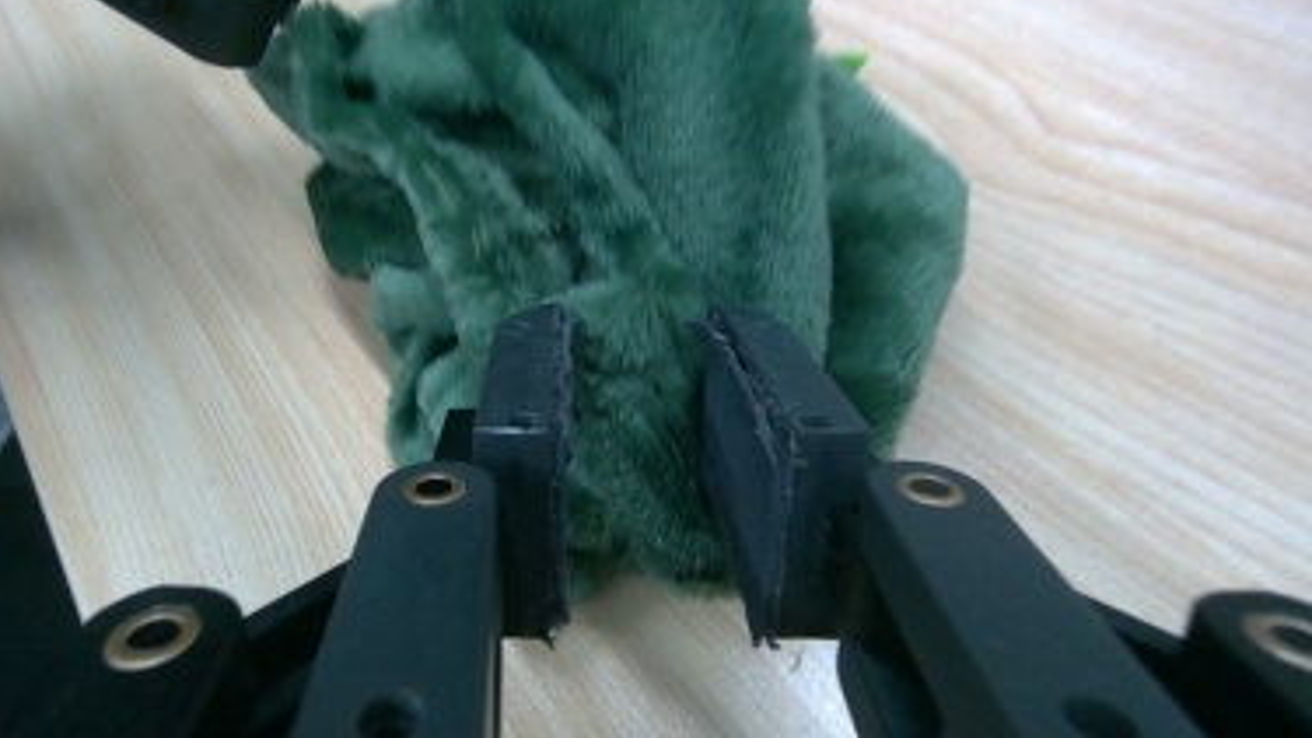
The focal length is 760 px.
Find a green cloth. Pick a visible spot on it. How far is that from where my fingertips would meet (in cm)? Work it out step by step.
Where the fingertips would meet: pixel (629, 362), depth ≈ 11.2 cm
Green cloth: pixel (603, 148), depth ≈ 10.6 cm
Ahead = object depth − fingertip depth = 10.6 − 11.2 = -0.6 cm
Right of the fingertips ≈ -0.4 cm
Down from the fingertips ≈ -3.0 cm
Distance = √(ahead² + right² + down²) = √((-0.6)² + (-0.4)² + (-3.0)²) = 3.1 cm
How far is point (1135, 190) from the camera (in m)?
0.177
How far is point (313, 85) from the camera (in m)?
0.150
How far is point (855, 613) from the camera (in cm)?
6.9
